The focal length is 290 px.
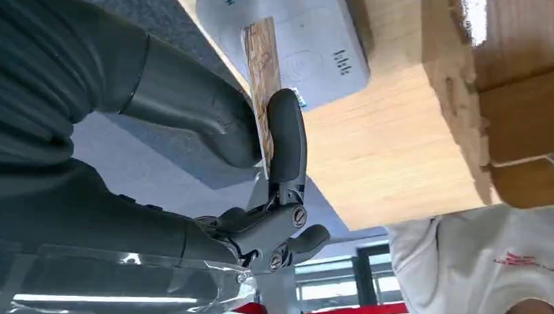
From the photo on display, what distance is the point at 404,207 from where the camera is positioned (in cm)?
53.3

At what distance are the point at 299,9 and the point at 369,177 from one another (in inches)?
11.95

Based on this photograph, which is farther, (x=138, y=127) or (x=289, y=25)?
(x=138, y=127)

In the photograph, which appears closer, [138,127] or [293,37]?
[293,37]

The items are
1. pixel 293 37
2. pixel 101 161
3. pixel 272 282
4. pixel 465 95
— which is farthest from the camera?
pixel 101 161

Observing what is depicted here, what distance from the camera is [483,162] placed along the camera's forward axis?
0.521 feet

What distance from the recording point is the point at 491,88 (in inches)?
7.02

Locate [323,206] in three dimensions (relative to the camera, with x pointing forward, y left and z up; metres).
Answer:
(2.340, -0.373, -0.398)

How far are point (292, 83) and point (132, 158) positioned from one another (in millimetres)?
1652

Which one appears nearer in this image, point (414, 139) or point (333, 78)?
point (333, 78)

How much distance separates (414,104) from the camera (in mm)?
294

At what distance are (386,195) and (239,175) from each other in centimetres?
142.7

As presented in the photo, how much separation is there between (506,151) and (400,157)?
228 millimetres

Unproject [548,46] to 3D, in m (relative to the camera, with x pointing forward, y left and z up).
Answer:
(0.162, -0.152, 0.062)

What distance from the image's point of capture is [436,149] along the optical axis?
37.0 cm

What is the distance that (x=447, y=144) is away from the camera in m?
0.361

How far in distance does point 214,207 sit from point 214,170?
0.576m

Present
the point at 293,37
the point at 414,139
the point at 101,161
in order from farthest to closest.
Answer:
1. the point at 101,161
2. the point at 414,139
3. the point at 293,37

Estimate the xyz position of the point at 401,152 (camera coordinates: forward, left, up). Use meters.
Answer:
(0.372, -0.159, 0.006)

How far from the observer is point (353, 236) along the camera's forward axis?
9.881ft

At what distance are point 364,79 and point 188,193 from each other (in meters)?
1.961

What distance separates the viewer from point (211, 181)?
75.29 inches

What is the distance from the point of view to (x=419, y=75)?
10.28 inches
